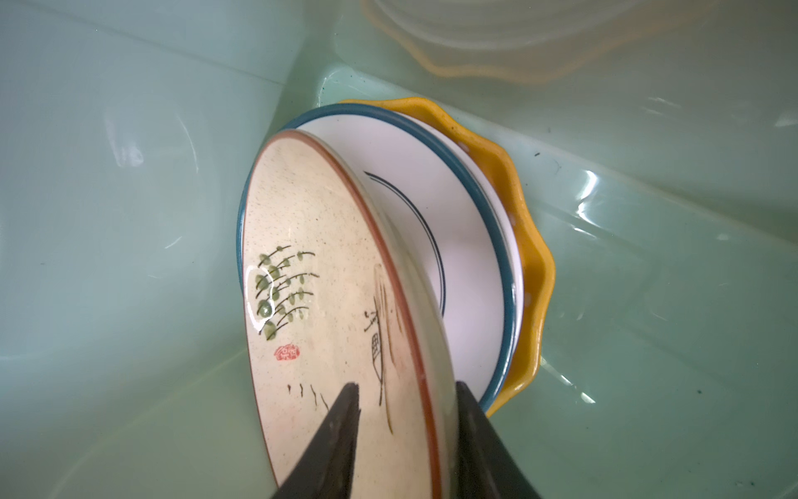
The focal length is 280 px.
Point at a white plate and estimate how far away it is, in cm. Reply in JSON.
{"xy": [431, 216], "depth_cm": 11.8}
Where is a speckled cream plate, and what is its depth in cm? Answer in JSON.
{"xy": [323, 281], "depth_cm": 15.8}
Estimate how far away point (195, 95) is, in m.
0.14
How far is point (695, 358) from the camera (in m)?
0.13
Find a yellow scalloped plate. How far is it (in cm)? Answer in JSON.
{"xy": [531, 241], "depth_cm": 12.6}
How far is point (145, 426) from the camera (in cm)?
15.7
